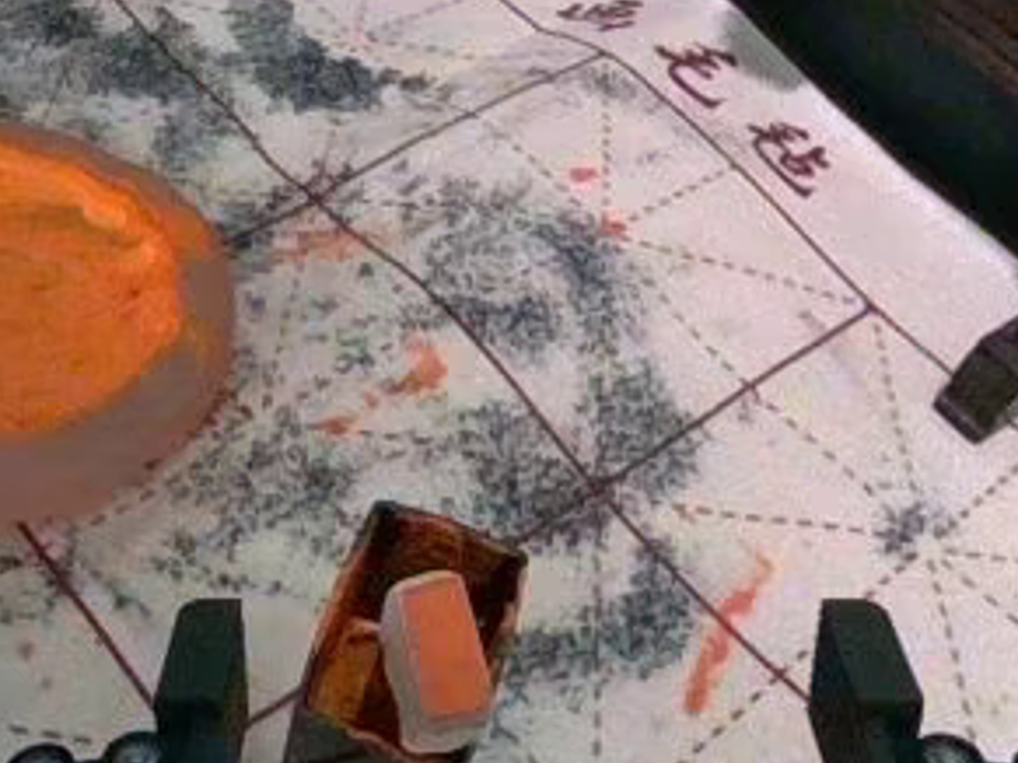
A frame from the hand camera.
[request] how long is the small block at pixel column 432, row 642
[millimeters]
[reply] 23 millimeters.
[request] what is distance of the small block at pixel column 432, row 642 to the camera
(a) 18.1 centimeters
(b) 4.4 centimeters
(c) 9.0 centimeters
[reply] (a) 18.1 centimeters
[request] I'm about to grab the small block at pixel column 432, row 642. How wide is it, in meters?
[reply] 0.014 meters.
